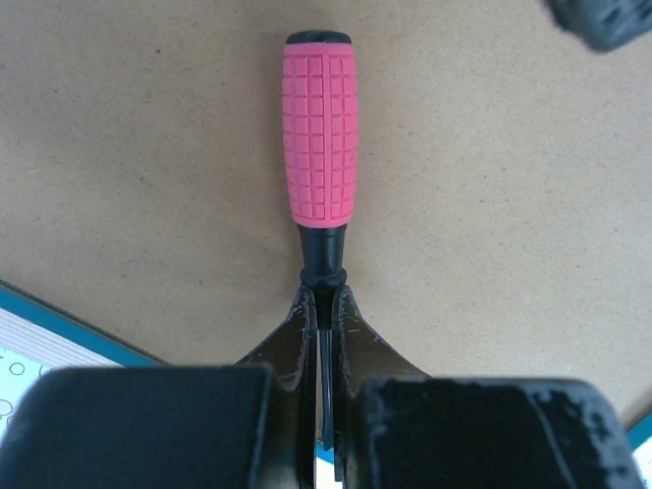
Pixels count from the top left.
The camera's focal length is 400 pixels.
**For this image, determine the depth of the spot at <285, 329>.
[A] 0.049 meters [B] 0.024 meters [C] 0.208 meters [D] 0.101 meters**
D

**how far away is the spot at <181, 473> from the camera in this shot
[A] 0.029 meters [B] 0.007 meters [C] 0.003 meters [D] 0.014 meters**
A

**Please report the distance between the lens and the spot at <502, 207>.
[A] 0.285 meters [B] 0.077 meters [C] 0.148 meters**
C

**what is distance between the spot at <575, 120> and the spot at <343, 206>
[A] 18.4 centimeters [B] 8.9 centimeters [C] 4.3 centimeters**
B

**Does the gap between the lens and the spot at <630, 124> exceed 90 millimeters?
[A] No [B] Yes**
B

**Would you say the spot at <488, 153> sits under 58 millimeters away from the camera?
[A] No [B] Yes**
A

